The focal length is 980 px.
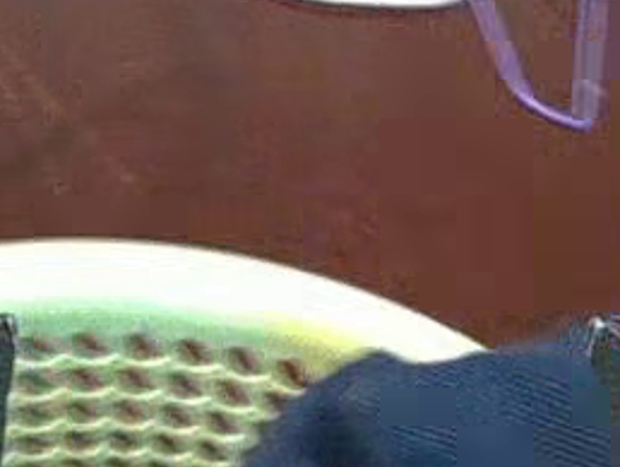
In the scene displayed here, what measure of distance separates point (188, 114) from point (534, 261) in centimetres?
13.6

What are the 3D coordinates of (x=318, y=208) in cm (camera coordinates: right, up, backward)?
(0.2, 0.9, -34.3)

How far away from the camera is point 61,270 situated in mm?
205

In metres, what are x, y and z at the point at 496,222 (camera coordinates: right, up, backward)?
(0.066, 0.004, -0.358)

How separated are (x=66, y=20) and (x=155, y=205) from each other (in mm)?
92

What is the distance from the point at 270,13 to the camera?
0.395 metres

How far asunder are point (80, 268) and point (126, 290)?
1.1cm

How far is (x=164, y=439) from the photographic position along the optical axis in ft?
0.788

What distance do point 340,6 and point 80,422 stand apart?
237 millimetres

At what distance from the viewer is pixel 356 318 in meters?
0.223

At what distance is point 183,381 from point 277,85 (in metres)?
0.174

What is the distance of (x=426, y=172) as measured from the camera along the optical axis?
36.4cm

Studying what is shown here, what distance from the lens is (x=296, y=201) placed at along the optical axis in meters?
0.343

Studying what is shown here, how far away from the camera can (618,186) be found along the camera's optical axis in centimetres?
38.3

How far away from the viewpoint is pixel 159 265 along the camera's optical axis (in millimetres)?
213

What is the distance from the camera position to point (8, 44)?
1.155 feet

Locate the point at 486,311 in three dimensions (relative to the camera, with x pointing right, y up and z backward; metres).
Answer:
(0.059, -0.027, -0.336)
